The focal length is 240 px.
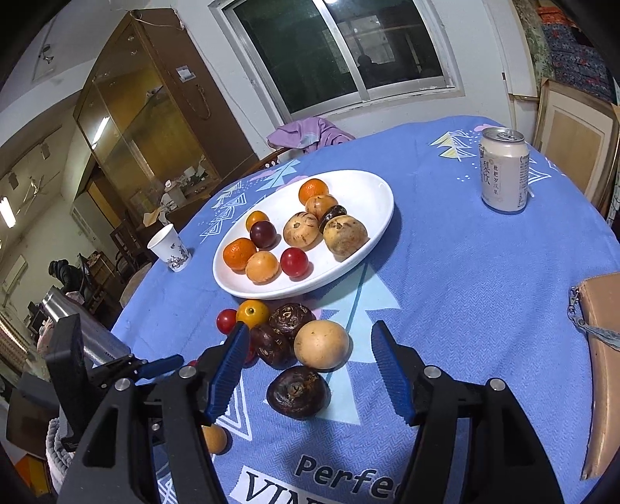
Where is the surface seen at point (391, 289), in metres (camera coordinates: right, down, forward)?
(0.074, 0.023, 0.214)

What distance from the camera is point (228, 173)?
4.170ft

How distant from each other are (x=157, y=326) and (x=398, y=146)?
0.572m

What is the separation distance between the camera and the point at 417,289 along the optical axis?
20.1cm

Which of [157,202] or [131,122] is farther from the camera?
[157,202]

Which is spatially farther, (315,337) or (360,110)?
(360,110)

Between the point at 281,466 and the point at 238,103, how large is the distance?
168.3 centimetres

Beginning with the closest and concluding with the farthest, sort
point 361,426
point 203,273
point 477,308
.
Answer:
1. point 361,426
2. point 477,308
3. point 203,273

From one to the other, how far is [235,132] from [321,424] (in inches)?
62.62

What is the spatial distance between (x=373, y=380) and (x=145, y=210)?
214.8 centimetres

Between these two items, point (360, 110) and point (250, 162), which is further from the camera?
point (250, 162)

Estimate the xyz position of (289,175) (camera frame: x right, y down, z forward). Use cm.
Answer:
(-5.3, -21.4, 54.5)

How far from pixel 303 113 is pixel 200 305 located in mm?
1465

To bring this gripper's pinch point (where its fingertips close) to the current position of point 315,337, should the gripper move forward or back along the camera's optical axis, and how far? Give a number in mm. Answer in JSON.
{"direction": "forward", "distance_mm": 47}

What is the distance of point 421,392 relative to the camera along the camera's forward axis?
6.8cm

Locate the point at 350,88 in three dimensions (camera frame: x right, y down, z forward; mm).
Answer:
(235, -1064, 1150)

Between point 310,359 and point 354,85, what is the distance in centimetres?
151.6

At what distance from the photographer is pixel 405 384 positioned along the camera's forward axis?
0.236 ft

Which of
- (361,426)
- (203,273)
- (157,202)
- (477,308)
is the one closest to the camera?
(361,426)

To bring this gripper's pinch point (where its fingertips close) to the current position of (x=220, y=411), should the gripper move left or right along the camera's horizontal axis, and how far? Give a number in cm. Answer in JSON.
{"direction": "left", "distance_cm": 3.4}

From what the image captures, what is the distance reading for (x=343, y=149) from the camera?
0.526 metres

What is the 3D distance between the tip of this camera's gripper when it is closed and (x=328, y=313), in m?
0.098

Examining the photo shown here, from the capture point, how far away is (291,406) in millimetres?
152

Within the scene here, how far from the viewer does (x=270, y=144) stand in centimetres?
116.1

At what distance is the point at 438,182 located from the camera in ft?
0.987

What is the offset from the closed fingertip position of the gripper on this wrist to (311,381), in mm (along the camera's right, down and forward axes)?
(-1, 51, 34)

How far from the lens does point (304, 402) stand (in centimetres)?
15.1
